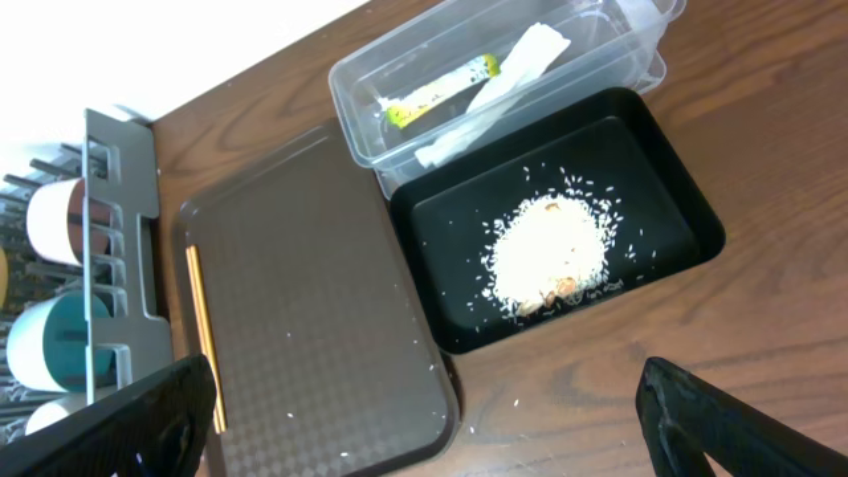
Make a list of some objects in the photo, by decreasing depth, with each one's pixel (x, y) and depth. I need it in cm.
wooden chopstick: [207, 342], 53.4 cm
gray dish rack: [127, 342], 50.0 cm
white cup: [52, 232], 50.0 cm
dark gray baking tray: [330, 365], 47.7 cm
white cup: [48, 342], 45.6 cm
white cup: [48, 414], 45.3 cm
black rectangular tray: [611, 138], 44.1 cm
white rice pile: [553, 247], 43.2 cm
clear plastic container: [614, 41], 36.7 cm

